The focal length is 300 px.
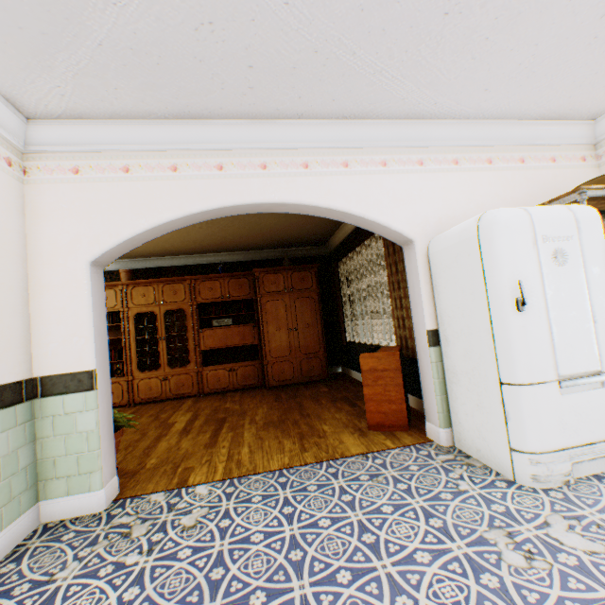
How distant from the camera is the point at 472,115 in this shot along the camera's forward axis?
120 inches

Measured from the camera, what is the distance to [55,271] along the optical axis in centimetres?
251

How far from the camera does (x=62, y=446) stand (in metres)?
2.42

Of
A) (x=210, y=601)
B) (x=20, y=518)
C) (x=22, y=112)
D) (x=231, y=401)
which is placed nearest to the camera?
(x=210, y=601)

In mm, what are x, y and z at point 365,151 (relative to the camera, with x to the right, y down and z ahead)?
(632, -1515, 3039)

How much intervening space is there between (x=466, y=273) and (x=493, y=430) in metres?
1.26

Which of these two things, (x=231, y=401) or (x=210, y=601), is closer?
(x=210, y=601)

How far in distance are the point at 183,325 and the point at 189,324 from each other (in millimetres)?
363

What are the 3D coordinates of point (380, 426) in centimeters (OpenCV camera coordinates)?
(89, 142, 347)

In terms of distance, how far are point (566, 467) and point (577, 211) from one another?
1905mm

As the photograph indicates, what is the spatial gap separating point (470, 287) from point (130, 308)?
6.32 metres

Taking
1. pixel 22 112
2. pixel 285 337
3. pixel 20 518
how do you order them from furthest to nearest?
pixel 285 337 → pixel 22 112 → pixel 20 518

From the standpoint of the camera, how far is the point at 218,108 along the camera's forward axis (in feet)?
8.41

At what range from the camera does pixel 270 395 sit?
5.82m

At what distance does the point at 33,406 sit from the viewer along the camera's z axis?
7.86 feet

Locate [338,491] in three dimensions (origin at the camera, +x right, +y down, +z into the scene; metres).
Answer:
(0.28, 1.46, 2.34)

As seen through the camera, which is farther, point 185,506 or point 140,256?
point 140,256

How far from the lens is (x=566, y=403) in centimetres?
218

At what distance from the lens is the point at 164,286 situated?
6496 millimetres

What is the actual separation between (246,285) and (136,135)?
168 inches

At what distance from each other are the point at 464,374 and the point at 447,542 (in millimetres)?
1321

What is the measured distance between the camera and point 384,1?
1836 millimetres

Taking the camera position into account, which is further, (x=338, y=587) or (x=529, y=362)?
(x=529, y=362)
